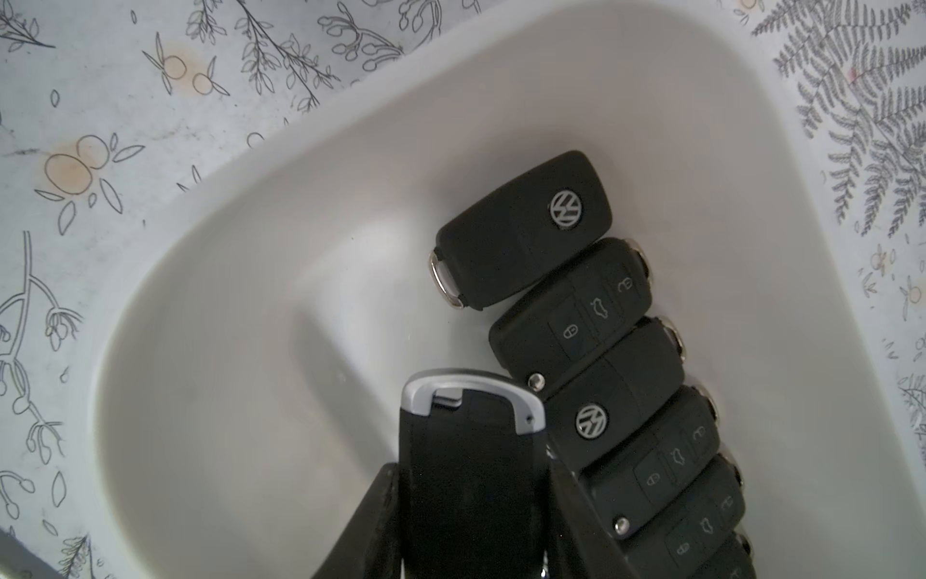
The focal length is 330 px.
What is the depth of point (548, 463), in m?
0.086
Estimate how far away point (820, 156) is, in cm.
15.4
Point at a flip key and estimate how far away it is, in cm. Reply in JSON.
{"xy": [673, 545], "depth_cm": 13.5}
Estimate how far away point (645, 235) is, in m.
0.126
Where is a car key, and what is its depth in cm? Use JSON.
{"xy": [541, 218], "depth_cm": 11.4}
